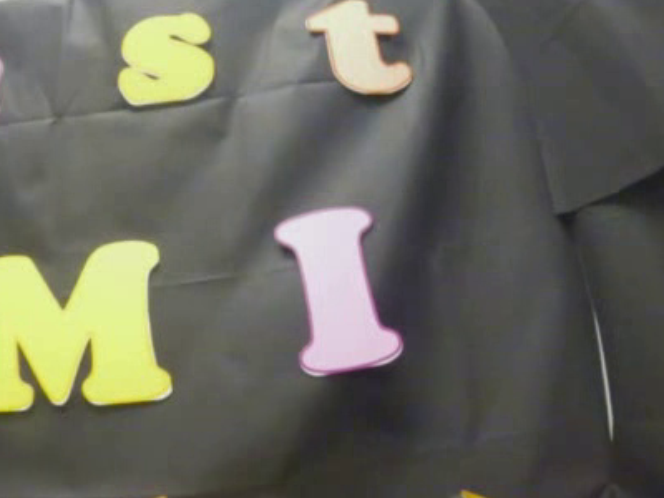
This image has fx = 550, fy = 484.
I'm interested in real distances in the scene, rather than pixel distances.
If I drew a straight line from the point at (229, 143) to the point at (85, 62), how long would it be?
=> approx. 0.38 metres
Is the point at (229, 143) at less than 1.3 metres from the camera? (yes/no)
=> yes
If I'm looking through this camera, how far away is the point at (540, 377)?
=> approx. 0.88 metres
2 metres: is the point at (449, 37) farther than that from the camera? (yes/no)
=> no
